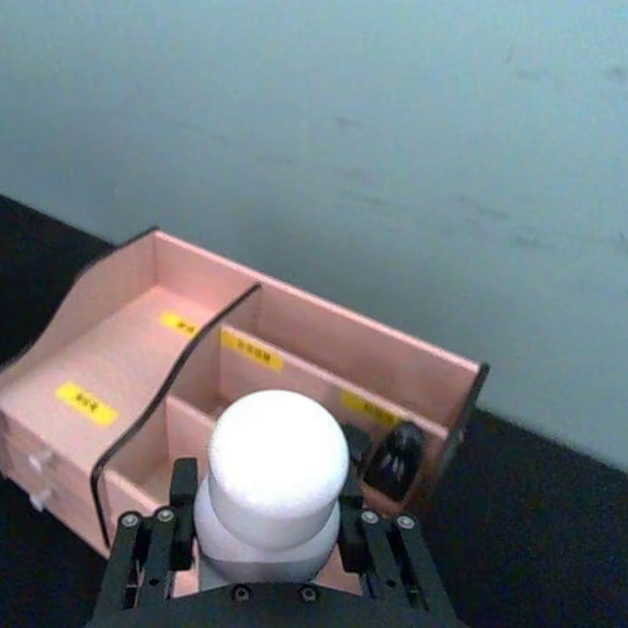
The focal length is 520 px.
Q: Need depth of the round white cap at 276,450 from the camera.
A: around 12 centimetres
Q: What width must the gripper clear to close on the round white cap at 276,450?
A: around 3 centimetres
